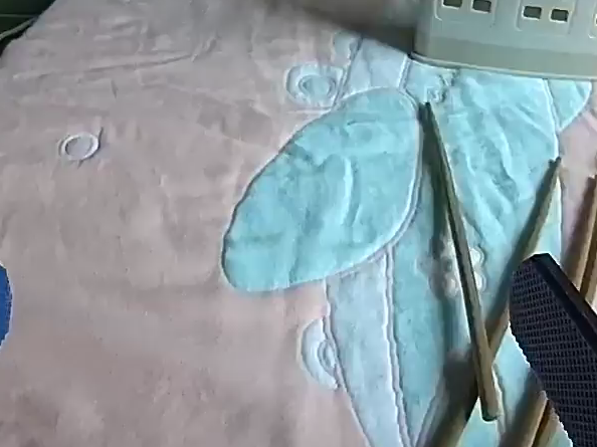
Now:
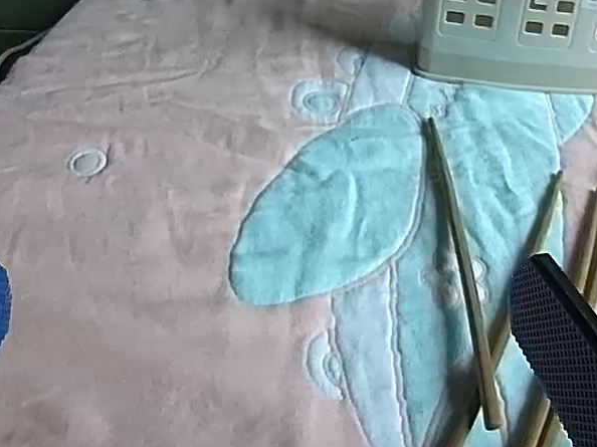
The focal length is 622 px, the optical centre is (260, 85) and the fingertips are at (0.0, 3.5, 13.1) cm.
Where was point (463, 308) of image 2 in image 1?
[460, 296]
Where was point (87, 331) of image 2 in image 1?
[79, 321]
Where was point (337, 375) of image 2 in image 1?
[332, 363]
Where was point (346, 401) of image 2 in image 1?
[341, 390]
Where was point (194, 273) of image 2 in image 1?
[186, 260]
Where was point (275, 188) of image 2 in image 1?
[270, 173]
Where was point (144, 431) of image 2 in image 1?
[135, 422]
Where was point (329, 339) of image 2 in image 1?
[324, 326]
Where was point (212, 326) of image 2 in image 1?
[205, 314]
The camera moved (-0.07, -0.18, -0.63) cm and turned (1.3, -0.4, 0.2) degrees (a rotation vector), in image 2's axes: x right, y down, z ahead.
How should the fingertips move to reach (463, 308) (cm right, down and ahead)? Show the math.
In image 1: (460, 296)
Lens distortion: too large to triangulate
Depth ≈ 29.1 cm
Right of the camera ≈ 10.3 cm
Down from the camera ≈ 11.4 cm
From the fingertips = (right, down, depth) − fingertips = (10.3, 11.4, 29.1) − (0.0, 3.5, 13.1) = (10.3, 7.9, 16.0) cm
If I closed now, would that point be between the fingertips? no
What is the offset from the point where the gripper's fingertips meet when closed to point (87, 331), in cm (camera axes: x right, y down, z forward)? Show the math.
In image 1: (79, 321)
Lens distortion: too large to triangulate
Depth ≈ 27.8 cm
Right of the camera ≈ -8.4 cm
Down from the camera ≈ 12.0 cm
From the fingertips = (right, down, depth) − fingertips = (-8.4, 12.0, 27.8) − (0.0, 3.5, 13.1) = (-8.4, 8.5, 14.7) cm
If I closed now, would that point be between the fingertips? no
